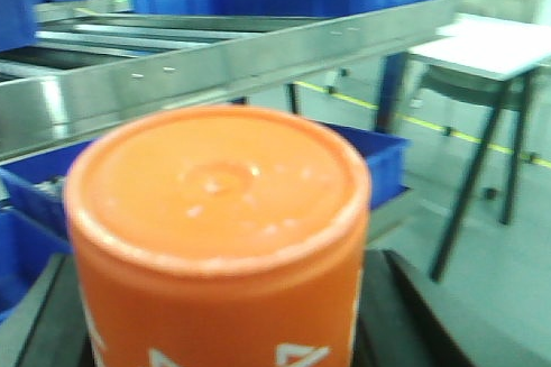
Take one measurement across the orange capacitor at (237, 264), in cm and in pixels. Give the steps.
Physical size: about 4.1 cm
Opposite edges: (76, 264), (363, 264)
Size in the image = 363 - 76 = 287 px
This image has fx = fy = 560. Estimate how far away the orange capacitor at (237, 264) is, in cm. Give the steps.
Distance from the camera = focal length * physical size / size in the image = 560 * 4.1 / 287 = 8.0 cm
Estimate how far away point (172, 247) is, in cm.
7.2
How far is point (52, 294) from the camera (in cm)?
9.8
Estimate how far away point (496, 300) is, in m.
2.625
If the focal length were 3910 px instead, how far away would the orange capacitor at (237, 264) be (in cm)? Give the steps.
Distance from the camera = focal length * physical size / size in the image = 3910 * 4.1 / 287 = 55.9 cm
